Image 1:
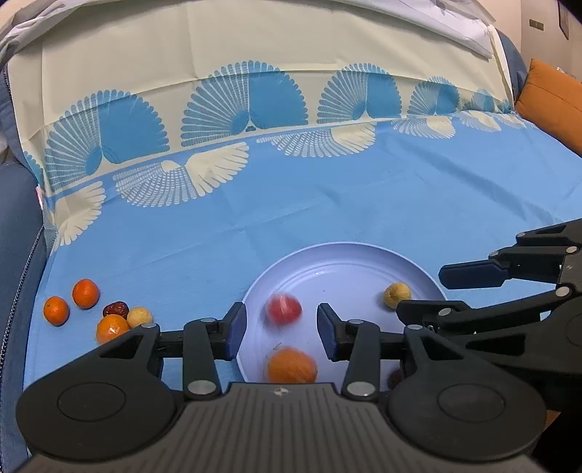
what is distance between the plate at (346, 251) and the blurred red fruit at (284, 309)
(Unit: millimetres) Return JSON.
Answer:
{"answer_mm": 100}
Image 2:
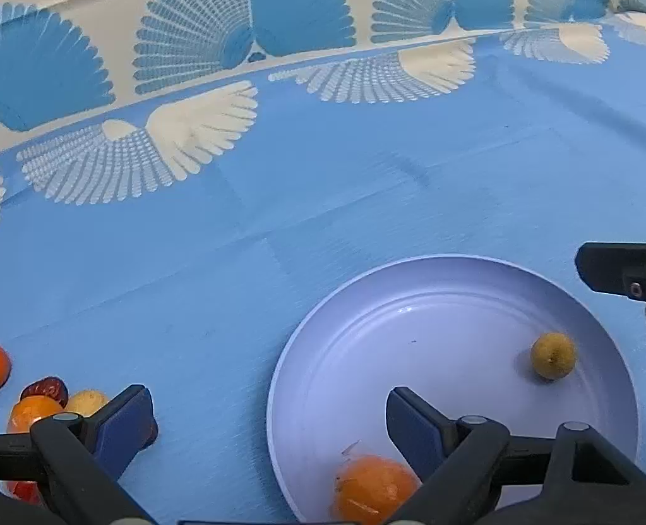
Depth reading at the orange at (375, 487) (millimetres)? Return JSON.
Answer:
{"answer_mm": 182}
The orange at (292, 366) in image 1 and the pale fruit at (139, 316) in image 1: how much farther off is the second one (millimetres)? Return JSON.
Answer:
{"answer_mm": 60}
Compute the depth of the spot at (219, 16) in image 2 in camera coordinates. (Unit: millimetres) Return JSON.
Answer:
{"answer_mm": 476}
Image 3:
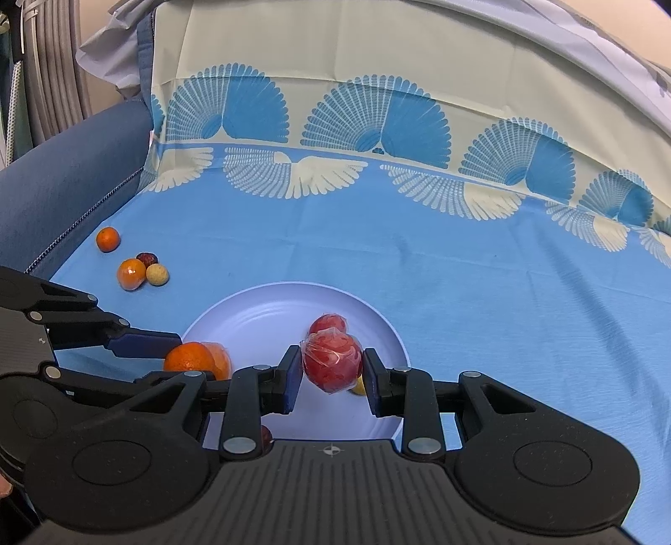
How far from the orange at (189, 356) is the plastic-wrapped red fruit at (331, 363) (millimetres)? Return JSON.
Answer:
{"answer_mm": 105}
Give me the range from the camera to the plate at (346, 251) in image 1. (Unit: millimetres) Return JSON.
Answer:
{"answer_mm": 293}
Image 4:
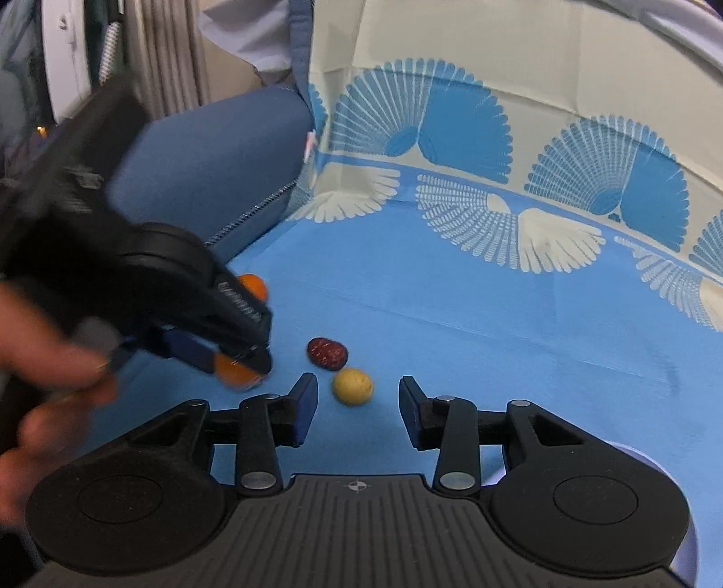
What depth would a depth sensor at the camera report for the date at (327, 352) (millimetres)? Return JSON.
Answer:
{"answer_mm": 254}
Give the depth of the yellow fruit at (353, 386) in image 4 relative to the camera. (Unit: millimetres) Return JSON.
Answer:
{"answer_mm": 228}
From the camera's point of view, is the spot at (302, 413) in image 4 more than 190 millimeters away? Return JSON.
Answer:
{"answer": false}
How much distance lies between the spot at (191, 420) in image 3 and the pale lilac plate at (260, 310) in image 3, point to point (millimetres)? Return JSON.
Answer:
{"answer_mm": 242}
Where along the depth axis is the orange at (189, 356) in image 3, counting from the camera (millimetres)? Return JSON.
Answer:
{"answer_mm": 183}
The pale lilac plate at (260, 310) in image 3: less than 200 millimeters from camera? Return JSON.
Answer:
{"answer": false}
